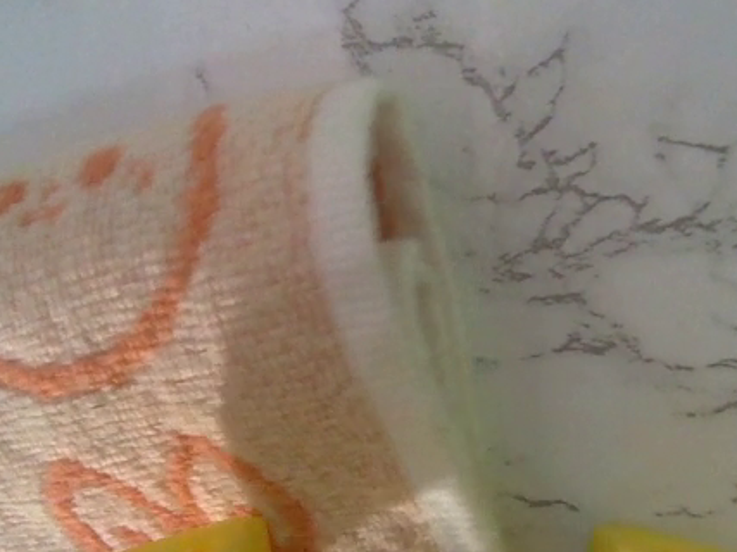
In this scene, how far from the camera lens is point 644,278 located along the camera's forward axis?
82 millimetres

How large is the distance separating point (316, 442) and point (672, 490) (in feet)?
0.152

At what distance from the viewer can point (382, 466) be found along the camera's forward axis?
0.083 meters

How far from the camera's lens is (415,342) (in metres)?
0.078

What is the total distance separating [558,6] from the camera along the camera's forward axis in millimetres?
81

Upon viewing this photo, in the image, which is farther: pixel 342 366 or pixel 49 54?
pixel 49 54

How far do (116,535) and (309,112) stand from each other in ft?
0.219

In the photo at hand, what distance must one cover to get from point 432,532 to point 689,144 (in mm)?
57

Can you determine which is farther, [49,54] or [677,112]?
[49,54]

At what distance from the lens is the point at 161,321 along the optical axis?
8.4 cm

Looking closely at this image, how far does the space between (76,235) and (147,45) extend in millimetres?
32

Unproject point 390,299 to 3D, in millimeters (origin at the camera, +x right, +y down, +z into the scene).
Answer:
(3, 3, 75)

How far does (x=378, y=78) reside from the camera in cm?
8.9

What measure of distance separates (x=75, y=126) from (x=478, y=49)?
0.208ft

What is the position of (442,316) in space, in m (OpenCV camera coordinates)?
(0.010, 0.005, 0.090)

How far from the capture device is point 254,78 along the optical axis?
0.316 feet

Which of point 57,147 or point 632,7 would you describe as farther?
point 57,147

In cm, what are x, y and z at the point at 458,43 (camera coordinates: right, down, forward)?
(1.1, -2.9, 8.6)

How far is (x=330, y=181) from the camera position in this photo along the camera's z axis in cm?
7.6

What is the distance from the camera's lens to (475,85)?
0.086 metres

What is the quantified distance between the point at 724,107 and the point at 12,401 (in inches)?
3.84
